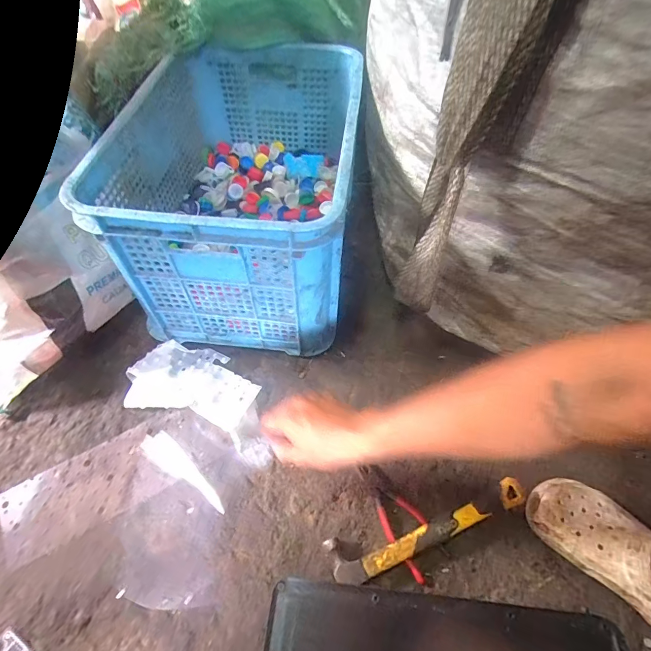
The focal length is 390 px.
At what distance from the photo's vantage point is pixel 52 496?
551 millimetres

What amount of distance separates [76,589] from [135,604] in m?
0.079

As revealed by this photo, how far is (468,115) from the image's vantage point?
1.310 feet

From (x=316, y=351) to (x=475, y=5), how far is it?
1.668 feet

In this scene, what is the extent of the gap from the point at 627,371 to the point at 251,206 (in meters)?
0.690

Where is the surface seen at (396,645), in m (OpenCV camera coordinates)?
(0.085, 0.384, 0.467)

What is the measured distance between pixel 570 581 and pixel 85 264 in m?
0.817

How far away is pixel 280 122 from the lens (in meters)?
0.815

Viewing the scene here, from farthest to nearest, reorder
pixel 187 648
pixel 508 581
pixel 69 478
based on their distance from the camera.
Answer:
pixel 69 478 → pixel 508 581 → pixel 187 648

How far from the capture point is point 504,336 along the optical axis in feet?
2.005

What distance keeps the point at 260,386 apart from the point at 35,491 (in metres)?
0.346

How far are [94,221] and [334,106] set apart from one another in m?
0.532

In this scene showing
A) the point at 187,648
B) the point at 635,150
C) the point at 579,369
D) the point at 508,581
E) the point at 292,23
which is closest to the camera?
the point at 579,369

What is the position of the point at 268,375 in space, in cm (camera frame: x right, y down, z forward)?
(-9.9, 8.7, 67.6)

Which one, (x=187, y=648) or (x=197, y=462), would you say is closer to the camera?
(x=187, y=648)

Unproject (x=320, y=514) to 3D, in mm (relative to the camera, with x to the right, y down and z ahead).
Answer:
(-7, 275, 565)

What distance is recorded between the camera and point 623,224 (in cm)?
40.4

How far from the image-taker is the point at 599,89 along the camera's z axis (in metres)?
0.339

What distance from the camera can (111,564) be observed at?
510mm

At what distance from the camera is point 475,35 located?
35.2 centimetres

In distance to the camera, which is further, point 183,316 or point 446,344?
point 446,344

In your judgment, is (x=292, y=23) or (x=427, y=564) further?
(x=292, y=23)

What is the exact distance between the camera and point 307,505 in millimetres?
571
